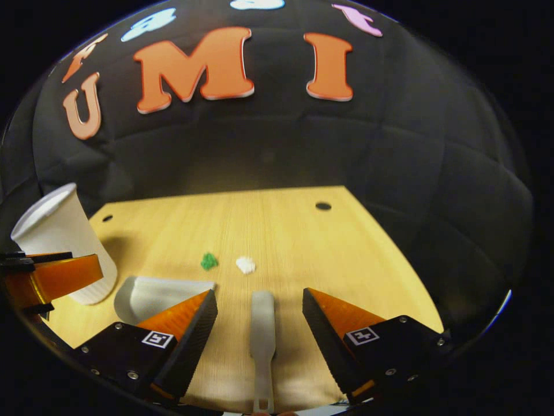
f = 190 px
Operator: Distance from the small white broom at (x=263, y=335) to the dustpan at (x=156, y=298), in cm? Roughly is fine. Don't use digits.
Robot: eighteen centimetres
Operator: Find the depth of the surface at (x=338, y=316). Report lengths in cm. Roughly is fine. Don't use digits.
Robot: nine centimetres
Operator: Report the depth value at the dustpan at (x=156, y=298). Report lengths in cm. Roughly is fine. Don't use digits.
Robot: twenty-two centimetres
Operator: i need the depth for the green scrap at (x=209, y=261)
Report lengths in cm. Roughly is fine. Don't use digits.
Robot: thirty-three centimetres
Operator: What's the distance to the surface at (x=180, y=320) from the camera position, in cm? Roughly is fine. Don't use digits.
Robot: eight centimetres
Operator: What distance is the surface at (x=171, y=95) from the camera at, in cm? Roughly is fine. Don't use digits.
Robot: thirty-six centimetres
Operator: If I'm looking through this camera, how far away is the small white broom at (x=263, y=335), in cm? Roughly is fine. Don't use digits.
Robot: eighteen centimetres
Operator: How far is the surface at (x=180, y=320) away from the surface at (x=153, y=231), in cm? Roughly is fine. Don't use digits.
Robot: forty-three centimetres
